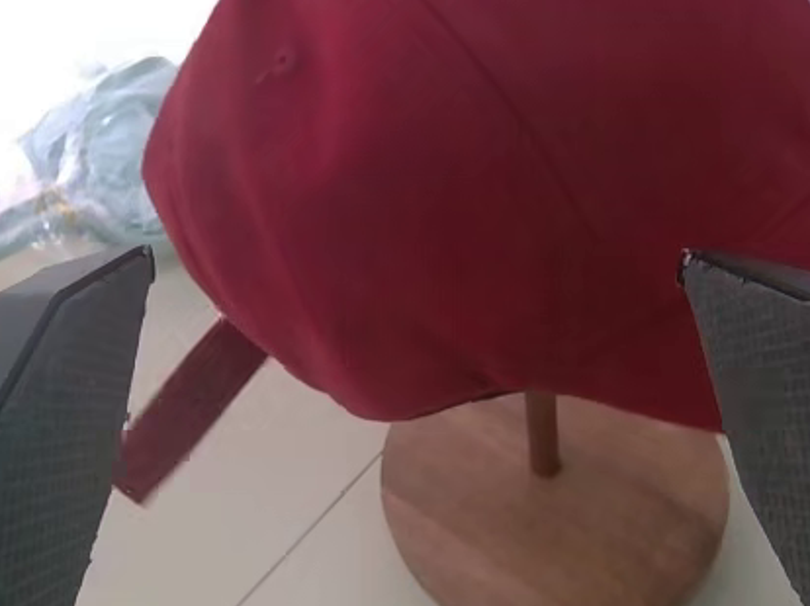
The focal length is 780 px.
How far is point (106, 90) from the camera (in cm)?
51.1
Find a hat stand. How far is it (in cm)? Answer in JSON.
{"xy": [554, 528], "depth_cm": 29.7}
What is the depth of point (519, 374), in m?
0.133
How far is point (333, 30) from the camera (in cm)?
13.8
